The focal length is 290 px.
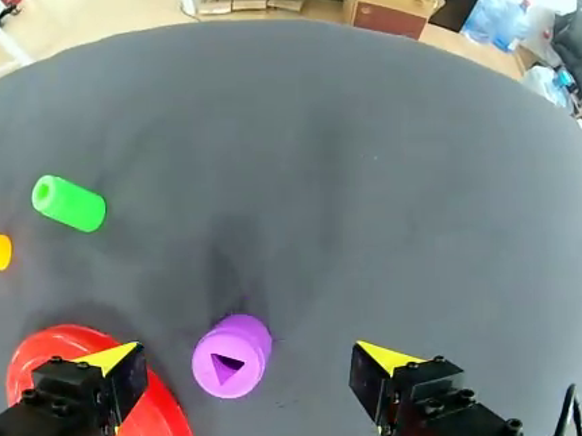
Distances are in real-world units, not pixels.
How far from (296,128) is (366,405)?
0.167 metres

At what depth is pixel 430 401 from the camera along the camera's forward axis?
6.0 centimetres

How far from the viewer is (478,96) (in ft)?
0.688

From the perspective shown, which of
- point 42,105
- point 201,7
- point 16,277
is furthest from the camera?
point 201,7

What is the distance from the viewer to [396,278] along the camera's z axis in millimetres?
170

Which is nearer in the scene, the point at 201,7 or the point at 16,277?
the point at 16,277

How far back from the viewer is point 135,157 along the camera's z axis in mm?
182

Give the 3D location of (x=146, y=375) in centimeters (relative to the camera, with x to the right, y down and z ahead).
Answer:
(-5.8, 6.4, 9.2)

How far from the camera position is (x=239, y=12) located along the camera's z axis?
1.180m

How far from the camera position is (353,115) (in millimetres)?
195

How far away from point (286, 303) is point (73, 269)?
0.510 feet

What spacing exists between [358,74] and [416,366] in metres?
0.206

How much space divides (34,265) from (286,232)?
0.205 meters

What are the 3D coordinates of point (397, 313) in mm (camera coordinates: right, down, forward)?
(69, 58, 164)

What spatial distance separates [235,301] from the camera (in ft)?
0.533

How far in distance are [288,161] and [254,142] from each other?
26mm

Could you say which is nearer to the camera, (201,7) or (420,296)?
(420,296)

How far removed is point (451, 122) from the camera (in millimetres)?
199

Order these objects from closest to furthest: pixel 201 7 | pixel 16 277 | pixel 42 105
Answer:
pixel 16 277, pixel 42 105, pixel 201 7

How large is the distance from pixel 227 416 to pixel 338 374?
0.075 metres

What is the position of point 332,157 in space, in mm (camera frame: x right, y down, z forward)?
(28, -40, 186)

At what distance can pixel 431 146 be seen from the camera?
0.192m
